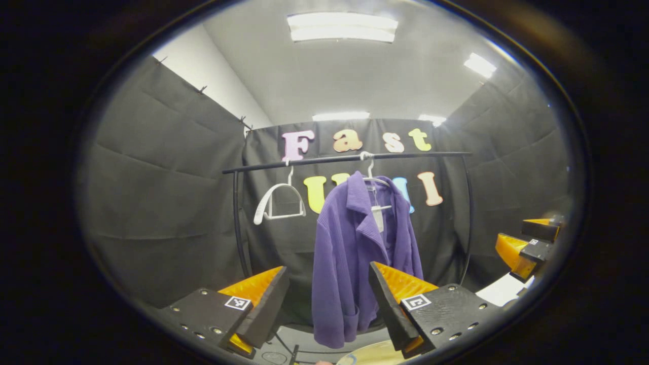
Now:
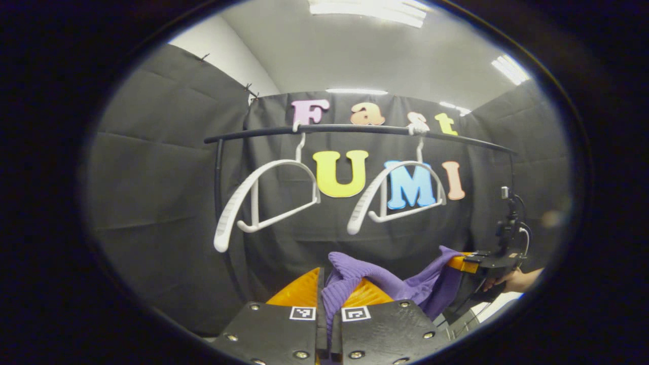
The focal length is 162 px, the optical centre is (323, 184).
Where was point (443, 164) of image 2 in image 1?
[418, 175]
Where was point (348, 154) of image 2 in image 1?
[333, 177]
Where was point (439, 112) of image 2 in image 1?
[412, 128]
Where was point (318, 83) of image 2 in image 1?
[305, 110]
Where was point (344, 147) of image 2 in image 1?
[329, 172]
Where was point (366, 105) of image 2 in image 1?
[346, 132]
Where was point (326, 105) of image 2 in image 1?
[312, 136]
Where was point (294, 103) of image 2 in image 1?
[284, 135]
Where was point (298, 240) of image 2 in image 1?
[296, 252]
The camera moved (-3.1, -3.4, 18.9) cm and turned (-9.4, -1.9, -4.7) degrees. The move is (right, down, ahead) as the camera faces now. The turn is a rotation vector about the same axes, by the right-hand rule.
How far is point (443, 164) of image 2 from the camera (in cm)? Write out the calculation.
Match in image 1: (418, 175)
Lens distortion: too large to triangulate
Depth ≈ 86.9 cm
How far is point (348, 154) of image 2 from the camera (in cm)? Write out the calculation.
Match in image 1: (333, 177)
Lens distortion: small
With the camera's turn undone = (333, 177) rotated by (9.4, 1.9, 4.7) degrees = (340, 151)
Shift in x = 340 - 348 = -8 px, too small to triangulate
Depth ≈ 97.6 cm
